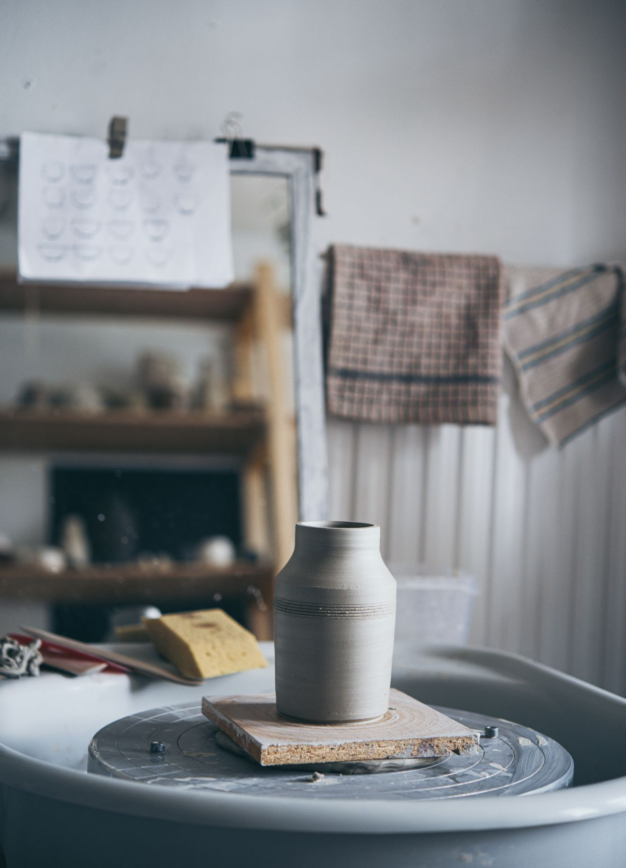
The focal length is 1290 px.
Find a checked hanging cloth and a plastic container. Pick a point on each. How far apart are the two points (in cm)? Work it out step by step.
Checked hanging cloth: pixel (413, 336), depth ≈ 168.4 cm
Plastic container: pixel (433, 606), depth ≈ 154.2 cm
Offset across the image ≈ 33.3 cm
Depth offset = 168.4 − 154.2 = 14.2 cm
Distance = √(offset across the image² + depth offset²) = √(33.3² + 14.2²) = 36.2 cm
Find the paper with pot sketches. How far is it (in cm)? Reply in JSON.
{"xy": [125, 213], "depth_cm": 158.6}
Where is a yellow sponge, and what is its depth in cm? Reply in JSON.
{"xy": [205, 643], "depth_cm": 116.1}
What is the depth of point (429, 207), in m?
1.734
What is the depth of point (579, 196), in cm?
178.7
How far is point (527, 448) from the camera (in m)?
1.747
